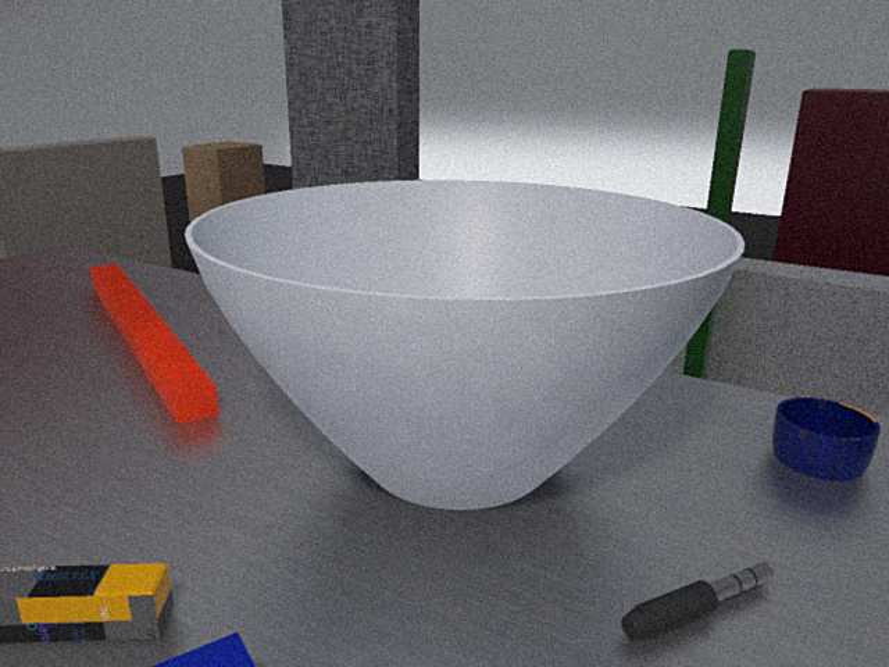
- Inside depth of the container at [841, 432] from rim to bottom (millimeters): 19 millimetres
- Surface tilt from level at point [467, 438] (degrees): 58 degrees
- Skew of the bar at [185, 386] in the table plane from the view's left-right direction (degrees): 57 degrees
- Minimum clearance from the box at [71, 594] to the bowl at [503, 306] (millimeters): 69 millimetres
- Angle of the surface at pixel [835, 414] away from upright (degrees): 1 degree
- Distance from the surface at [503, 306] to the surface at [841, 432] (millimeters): 241 millimetres
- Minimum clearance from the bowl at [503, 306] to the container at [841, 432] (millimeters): 75 millimetres
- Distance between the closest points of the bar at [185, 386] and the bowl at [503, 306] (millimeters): 62 millimetres
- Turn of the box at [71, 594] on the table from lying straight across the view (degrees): 3 degrees
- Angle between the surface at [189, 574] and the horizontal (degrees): 0 degrees
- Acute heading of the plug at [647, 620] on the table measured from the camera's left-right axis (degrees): 27 degrees
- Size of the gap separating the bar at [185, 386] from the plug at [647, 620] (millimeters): 232 millimetres
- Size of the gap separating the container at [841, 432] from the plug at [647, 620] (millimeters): 85 millimetres
